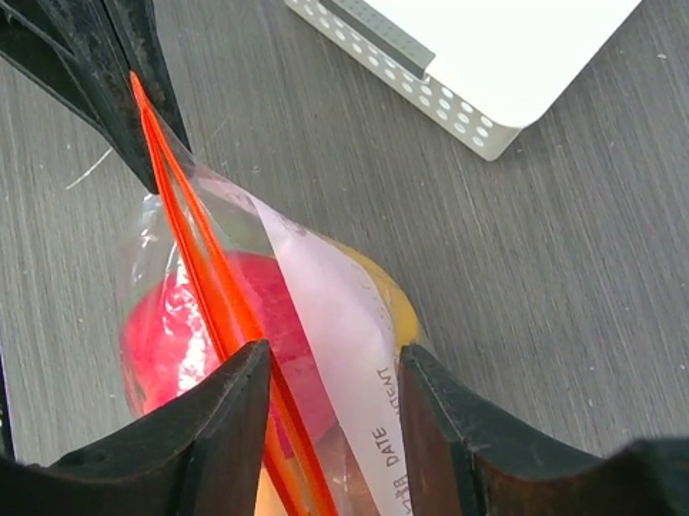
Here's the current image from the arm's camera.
i need the depth for the strip near (197,244)
Measure in centimeters.
Answer:
15.2 cm
i need the depth for the spot at (187,64)
Measure in centimeters.
Answer:
40.9 cm
i need the depth for the spot at (495,253)
Measure in centimeters.
Answer:
37.4 cm
i need the depth for the spot at (558,230)
Measure in centimeters.
Answer:
37.6 cm
i need the depth for the spot at (424,338)
Measure in centimeters.
Answer:
35.8 cm
i need the depth for the spot at (365,415)
Measure in centimeters.
Answer:
17.2 cm
Compute the depth of the spot at (278,248) in camera coordinates. Measure in centimeters.
Answer:
16.7 cm
What's the as-the-crow-flies distance from the spot at (558,230) to the spot at (187,64)? Measure in centimeters.
Answer:
28.5 cm
